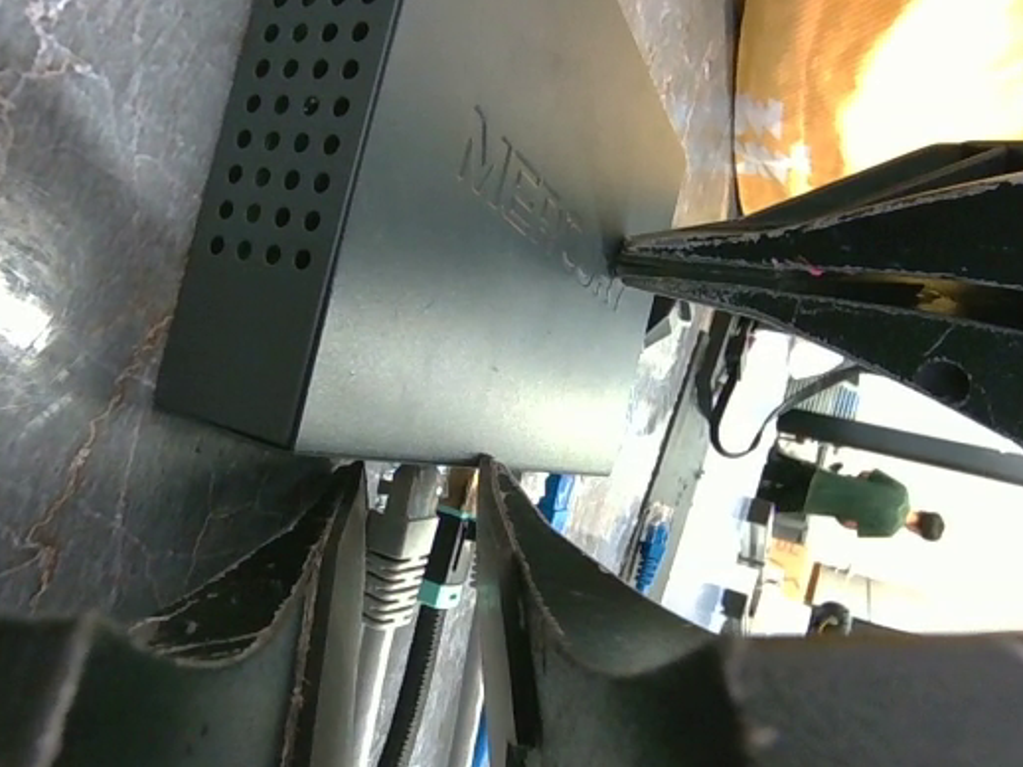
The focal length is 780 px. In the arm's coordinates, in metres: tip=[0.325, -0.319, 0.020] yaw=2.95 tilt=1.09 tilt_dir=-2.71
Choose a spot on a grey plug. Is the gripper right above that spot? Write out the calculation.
Grey plug: pixel (403, 538)
Going straight down, the gripper lands at: (419, 479)
Error right in the image ≈ -0.010 m
Error up in the image ≈ -0.008 m
Image right, in the arm's axes = (cos(yaw), sin(yaw)) = (cos(2.95), sin(2.95)) = (-0.982, 0.190)
Image up, in the arm's axes = (-sin(yaw), cos(yaw)) = (-0.190, -0.982)
Move = error right × image right + error up × image up = -0.010 × (-0.982, 0.190) + (-0.008) × (-0.190, -0.982) = (0.011, 0.006) m
Target = tip + move = (0.325, -0.319) + (0.011, 0.006) = (0.336, -0.313) m
Length of the move = √(0.011² + 0.006²) = 0.013 m
Lined up (within 0.02 m)? 0.013 < 0.02, so yes
